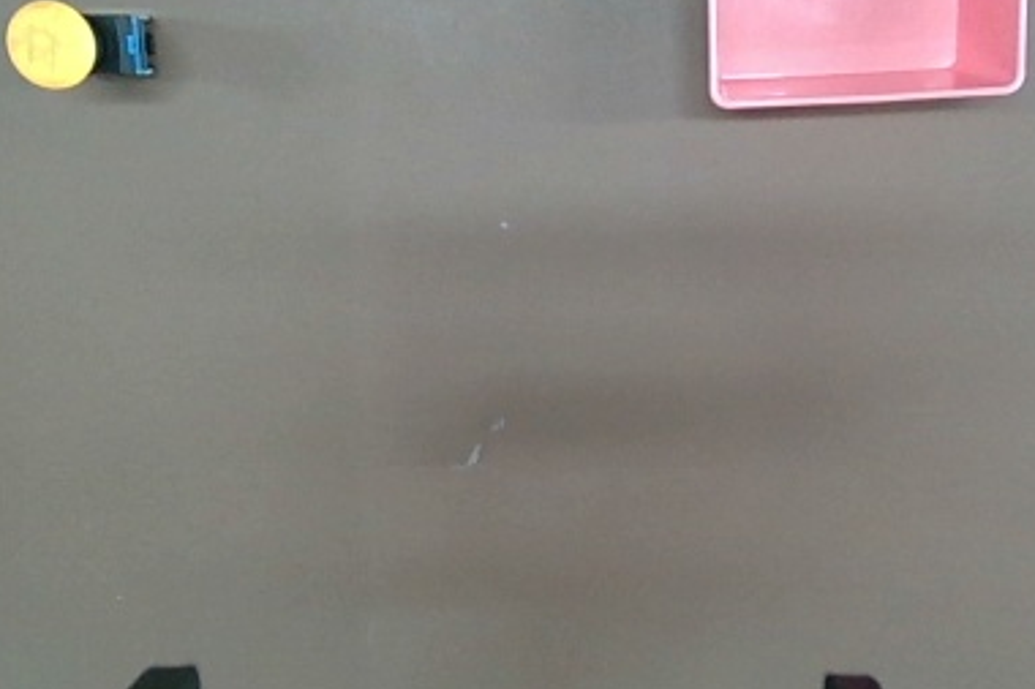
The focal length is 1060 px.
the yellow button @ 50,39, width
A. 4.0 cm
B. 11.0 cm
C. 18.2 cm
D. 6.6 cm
A
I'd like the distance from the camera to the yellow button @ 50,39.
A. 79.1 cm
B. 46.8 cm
B
